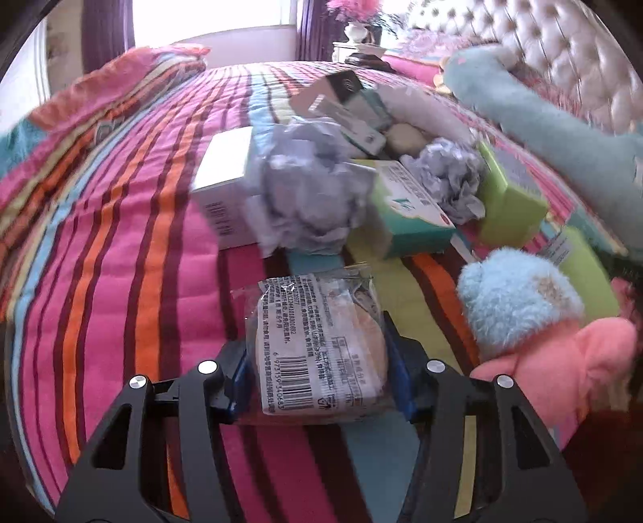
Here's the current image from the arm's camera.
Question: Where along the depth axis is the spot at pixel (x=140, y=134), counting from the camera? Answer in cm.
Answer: ~28.0cm

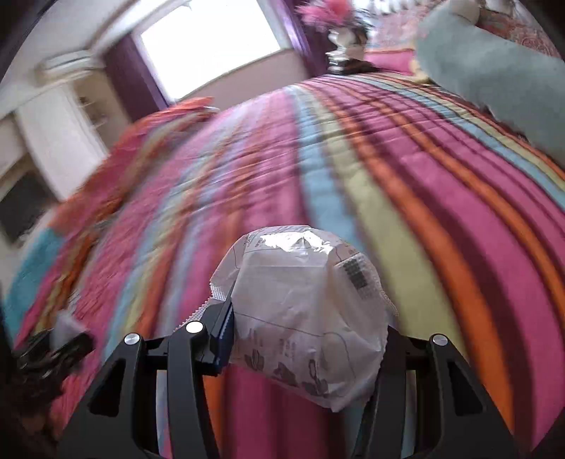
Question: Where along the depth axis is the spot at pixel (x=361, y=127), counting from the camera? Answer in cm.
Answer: ~29.3cm

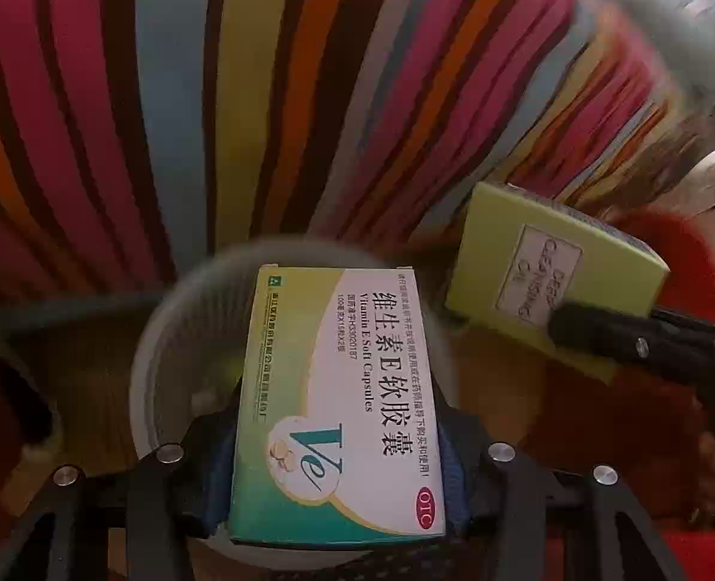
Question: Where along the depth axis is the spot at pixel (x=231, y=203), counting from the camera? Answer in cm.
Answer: ~23.9cm

